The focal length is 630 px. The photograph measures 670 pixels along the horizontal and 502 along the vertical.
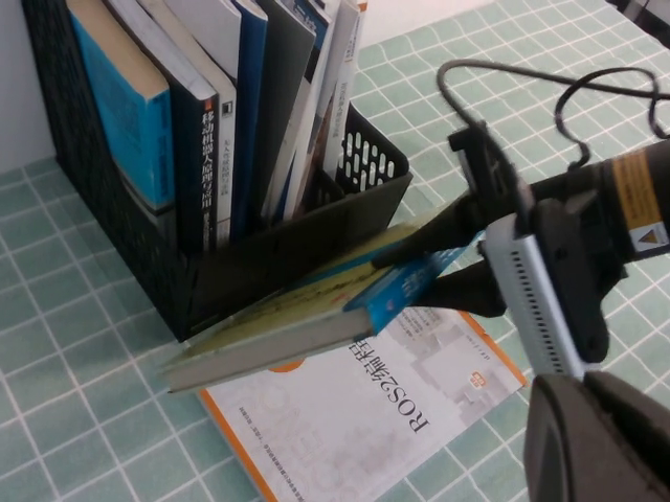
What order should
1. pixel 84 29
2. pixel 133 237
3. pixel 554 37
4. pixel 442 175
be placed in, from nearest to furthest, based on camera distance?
pixel 84 29 → pixel 133 237 → pixel 442 175 → pixel 554 37

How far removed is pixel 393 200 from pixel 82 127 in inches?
11.29

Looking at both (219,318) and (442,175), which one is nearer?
(219,318)

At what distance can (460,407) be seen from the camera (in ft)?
1.864

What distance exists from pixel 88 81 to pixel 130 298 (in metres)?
0.204

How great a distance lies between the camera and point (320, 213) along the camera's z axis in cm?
55.0

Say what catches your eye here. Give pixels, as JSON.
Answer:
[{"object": "book", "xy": [315, 315]}]

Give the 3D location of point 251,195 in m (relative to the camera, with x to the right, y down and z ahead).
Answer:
(-0.072, -0.052, 0.530)

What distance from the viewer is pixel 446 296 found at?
0.388 m

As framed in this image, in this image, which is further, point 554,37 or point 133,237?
point 554,37

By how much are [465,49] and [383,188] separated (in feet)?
1.313

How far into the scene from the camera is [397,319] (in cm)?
60.9

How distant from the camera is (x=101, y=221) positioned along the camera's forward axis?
2.032ft

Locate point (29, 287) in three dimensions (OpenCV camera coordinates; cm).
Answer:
(-27.7, 2.7, 57.8)

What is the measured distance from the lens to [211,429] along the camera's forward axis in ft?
1.738

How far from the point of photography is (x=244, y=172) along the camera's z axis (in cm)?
49.3

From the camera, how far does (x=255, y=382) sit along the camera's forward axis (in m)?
0.549

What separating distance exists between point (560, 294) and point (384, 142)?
0.348m
